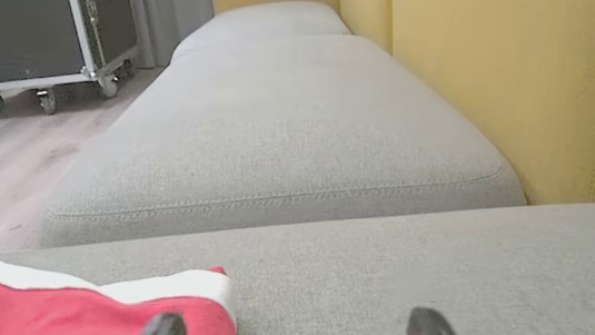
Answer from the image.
quick check: point 538,209 or point 487,258 closer to cam?
Point 487,258 is the nearer one.
Could you tell me how far apart point 17,56 and point 487,258 really are, in m?
approx 2.59 meters
Tell me which of point 17,56 and point 344,225 sits nearer to the lens.
Point 344,225 is nearer the lens.
Could you work out the distance between point 344,225 and point 72,97, in m?
2.78 meters or so.
What's the z-distance of point 219,5 from the camera, in m?
That's 2.78 meters.
What's the z-distance of point 72,97 from the camera, in m?
I'd say 2.91 meters.
Please report the distance between the lens and point 28,139. Answer in m.
Roughly 2.20 meters.
